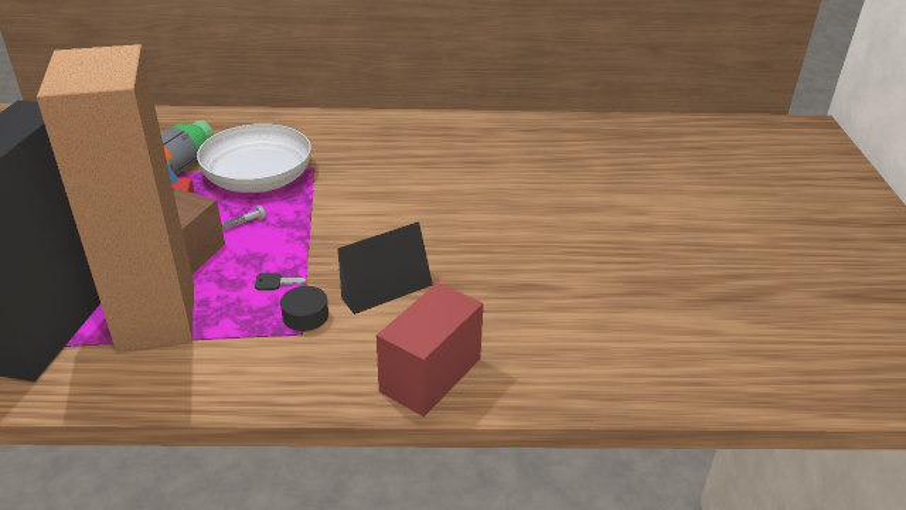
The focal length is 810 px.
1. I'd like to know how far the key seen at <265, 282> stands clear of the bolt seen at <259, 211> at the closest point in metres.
Roughly 0.091 meters.
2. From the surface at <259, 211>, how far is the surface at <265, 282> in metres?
Roughly 0.120 meters.
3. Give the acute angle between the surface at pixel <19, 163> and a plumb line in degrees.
Roughly 0°.
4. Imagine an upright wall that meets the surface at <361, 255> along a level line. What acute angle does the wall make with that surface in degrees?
Roughly 24°.
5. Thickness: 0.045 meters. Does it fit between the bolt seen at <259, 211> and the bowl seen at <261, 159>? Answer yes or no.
No.
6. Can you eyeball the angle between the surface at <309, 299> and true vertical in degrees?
Roughly 90°.
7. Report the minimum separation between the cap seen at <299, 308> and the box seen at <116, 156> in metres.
Roughly 0.085 meters.
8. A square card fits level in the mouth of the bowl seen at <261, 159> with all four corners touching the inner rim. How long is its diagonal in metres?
Roughly 0.132 meters.
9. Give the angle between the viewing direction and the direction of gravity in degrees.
Roughly 53°.
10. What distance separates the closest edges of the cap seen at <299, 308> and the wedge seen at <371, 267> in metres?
Roughly 0.020 meters.
